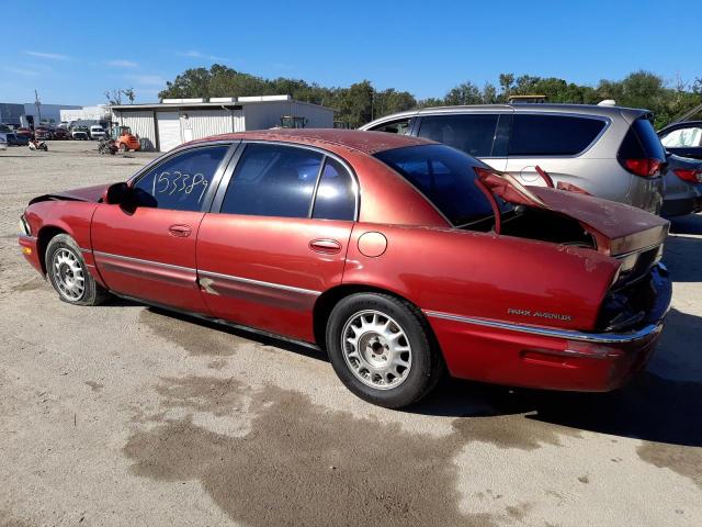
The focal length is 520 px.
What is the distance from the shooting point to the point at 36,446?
105 inches

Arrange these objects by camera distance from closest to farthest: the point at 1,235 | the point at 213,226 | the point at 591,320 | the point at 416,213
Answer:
1. the point at 591,320
2. the point at 416,213
3. the point at 213,226
4. the point at 1,235

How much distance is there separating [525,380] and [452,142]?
13.0 ft

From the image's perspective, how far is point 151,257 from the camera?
382 cm

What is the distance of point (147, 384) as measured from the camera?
3293 mm

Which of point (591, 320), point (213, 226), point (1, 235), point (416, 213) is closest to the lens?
point (591, 320)

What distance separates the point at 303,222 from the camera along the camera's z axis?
311 centimetres

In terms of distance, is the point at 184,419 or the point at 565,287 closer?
the point at 565,287

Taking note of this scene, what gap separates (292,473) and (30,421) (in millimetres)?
1579

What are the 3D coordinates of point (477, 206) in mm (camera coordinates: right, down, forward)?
(763, -340, 3105)

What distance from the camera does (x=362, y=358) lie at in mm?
3029

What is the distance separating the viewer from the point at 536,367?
2.54 metres

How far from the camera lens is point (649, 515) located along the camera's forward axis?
2205mm

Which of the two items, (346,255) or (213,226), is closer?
(346,255)

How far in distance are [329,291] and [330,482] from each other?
106 cm

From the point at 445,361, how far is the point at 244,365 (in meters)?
1.49

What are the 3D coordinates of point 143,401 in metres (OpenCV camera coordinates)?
(-1.25, 0.83, 3.10)

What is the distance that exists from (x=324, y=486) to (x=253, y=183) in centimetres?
196

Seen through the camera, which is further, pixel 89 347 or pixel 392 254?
pixel 89 347

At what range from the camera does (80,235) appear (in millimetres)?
4258

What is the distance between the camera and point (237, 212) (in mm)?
3416

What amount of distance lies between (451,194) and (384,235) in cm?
56

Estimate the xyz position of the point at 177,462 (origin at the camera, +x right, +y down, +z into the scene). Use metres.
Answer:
(-0.86, 0.98, 2.55)
